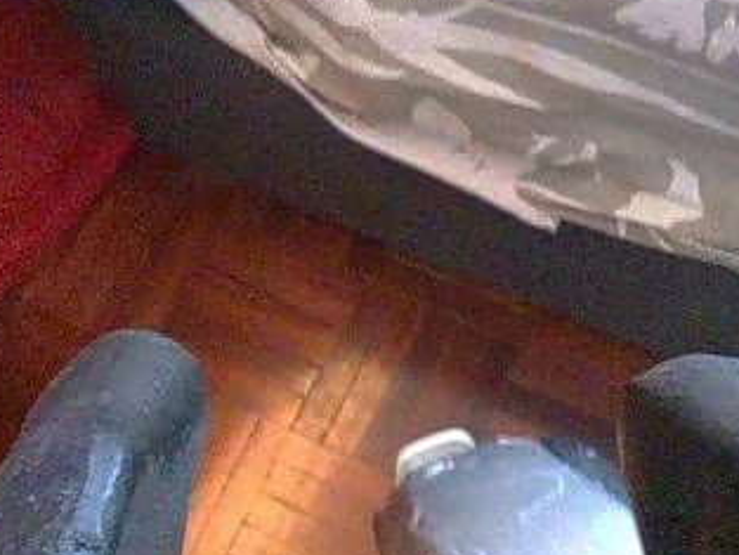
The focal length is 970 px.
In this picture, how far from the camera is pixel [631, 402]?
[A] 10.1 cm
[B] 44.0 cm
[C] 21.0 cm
[A] 10.1 cm

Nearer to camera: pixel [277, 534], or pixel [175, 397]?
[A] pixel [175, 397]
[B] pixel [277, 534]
[A] pixel [175, 397]

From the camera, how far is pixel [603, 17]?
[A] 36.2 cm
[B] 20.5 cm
[A] 36.2 cm

